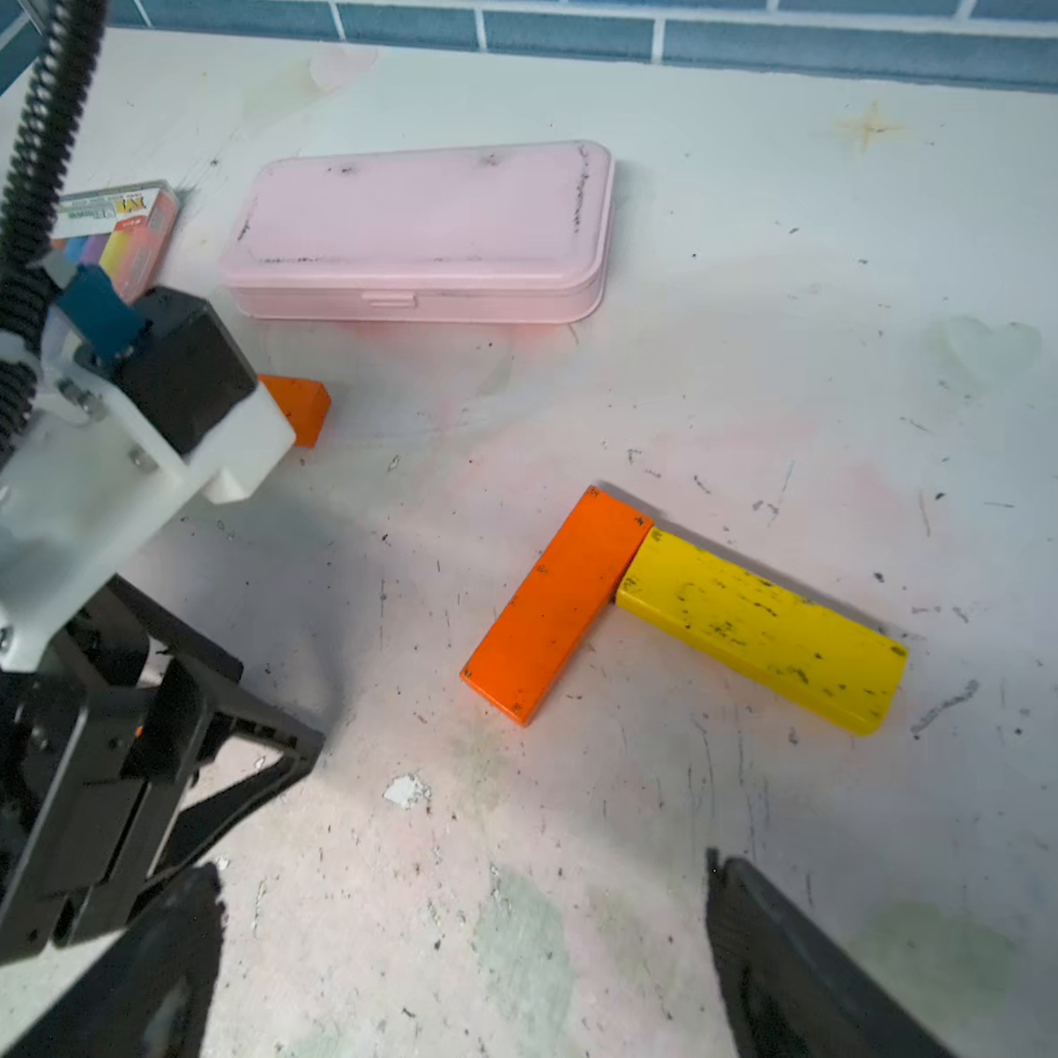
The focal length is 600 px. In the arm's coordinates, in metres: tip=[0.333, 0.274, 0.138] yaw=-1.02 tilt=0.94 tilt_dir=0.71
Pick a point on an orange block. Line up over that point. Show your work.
Orange block: pixel (551, 606)
Going straight down, the gripper lands at: (529, 878)
Gap right in the picture ≈ 0.015 m
Gap up in the picture ≈ 0.085 m
Picture right, in the arm's axes = (cos(yaw), sin(yaw)) = (cos(-1.02), sin(-1.02)) = (0.523, -0.852)
Picture up, in the arm's axes = (-sin(yaw), cos(yaw)) = (0.852, 0.523)
Move = gap right * picture right + gap up * picture up = 0.015 * (0.523, -0.852) + 0.085 * (0.852, 0.523) = (0.080, 0.032) m
Goal = tip + move = (0.333, 0.274) + (0.080, 0.032) = (0.413, 0.306) m
Length of the move = sqrt(0.080^2 + 0.032^2) = 0.086 m
Lined up before the move (within 0.02 m)? 0.086 >= 0.02, so no
